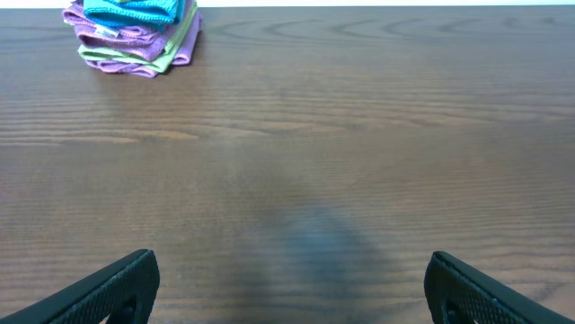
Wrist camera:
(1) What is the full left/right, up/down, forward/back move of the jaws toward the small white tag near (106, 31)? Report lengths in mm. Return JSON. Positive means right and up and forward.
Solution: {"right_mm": -204, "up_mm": 61, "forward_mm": 282}
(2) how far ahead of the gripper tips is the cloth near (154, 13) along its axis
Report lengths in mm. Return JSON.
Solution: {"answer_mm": 287}
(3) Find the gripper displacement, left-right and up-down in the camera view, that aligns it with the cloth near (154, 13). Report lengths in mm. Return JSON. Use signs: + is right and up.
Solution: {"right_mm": -148, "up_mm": 79}
